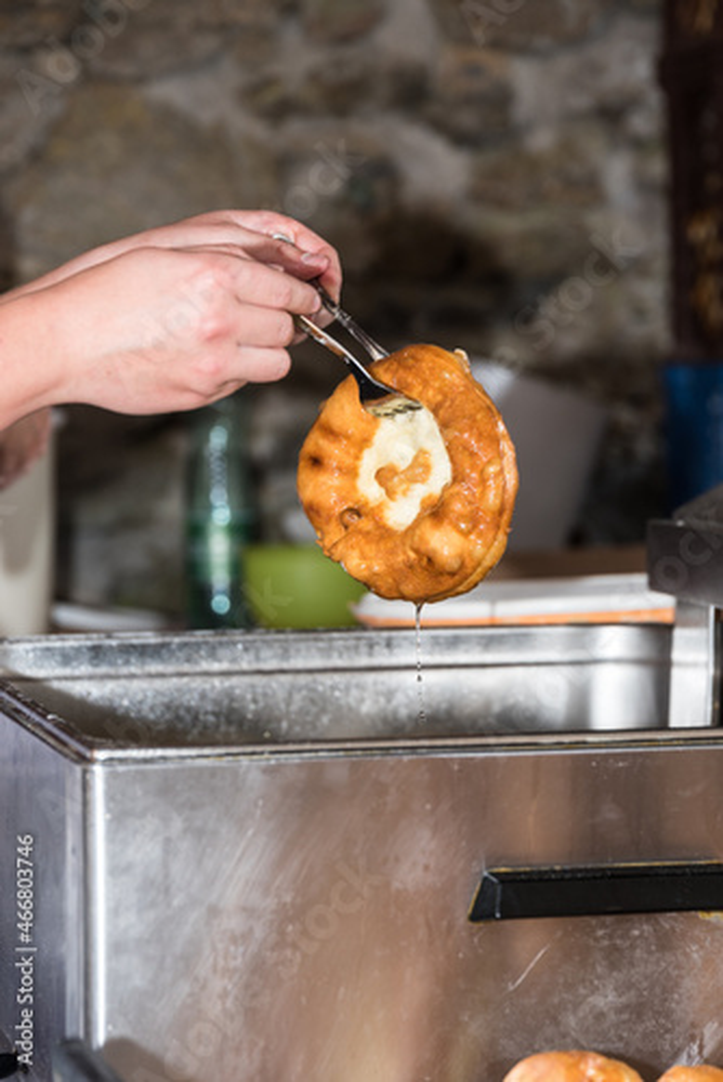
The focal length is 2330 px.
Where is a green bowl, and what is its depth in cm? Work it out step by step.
Pixel: (297, 587)
Opposite edges: (243, 570), (358, 600)
Apparent size = sqrt((358 - 243)^2 + (600 - 570)^2) = 119 px
Actual size ≈ 9.9 cm
Depth = focal length * actual size / apparent size = 2330 * 9.9 / 119 = 193.8 cm
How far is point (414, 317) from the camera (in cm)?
243.9
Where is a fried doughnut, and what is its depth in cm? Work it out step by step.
Pixel: (412, 481)
Opposite edges: (408, 600), (418, 347)
Apparent size = sqrt((418 - 408)^2 + (600 - 347)^2) = 253 px
Actual size ≈ 12.9 cm
Depth = focal length * actual size / apparent size = 2330 * 12.9 / 253 = 118.8 cm
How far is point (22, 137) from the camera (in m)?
2.261
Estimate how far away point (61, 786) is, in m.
1.001
